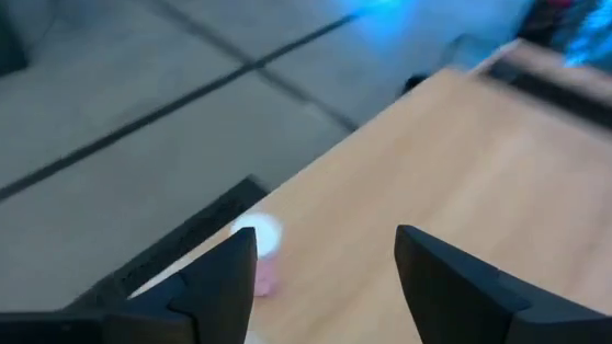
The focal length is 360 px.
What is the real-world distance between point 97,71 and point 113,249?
1239 millimetres

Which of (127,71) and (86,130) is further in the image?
(127,71)

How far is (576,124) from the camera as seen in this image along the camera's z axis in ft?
1.94

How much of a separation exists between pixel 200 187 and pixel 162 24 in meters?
1.51

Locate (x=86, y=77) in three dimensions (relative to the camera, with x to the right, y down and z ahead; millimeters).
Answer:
(-1249, -538, 1967)

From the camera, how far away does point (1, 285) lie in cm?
116.2

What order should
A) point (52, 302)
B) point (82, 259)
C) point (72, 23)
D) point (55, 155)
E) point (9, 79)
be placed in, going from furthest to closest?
point (72, 23) → point (9, 79) → point (55, 155) → point (82, 259) → point (52, 302)

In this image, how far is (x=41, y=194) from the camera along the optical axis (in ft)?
4.65

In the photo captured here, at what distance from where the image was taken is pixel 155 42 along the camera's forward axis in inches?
88.08

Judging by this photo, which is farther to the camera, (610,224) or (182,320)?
(610,224)

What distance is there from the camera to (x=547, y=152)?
1.791 feet

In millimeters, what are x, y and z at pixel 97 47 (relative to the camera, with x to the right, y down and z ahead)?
(-1306, -777, 2171)

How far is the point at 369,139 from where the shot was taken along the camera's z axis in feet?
1.80

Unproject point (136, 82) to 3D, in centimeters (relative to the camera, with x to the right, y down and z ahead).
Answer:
(-94.5, -49.7, 194.6)

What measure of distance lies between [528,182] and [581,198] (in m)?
0.07

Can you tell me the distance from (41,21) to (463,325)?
3.11m

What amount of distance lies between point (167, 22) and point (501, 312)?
2764 millimetres

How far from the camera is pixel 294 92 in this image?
194.0 cm

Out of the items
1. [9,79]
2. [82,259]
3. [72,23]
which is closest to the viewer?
[82,259]

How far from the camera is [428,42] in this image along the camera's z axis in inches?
92.36

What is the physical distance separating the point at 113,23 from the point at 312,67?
1.43 metres

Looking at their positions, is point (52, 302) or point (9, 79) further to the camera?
point (9, 79)

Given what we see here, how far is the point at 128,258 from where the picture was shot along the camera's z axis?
124.5 centimetres
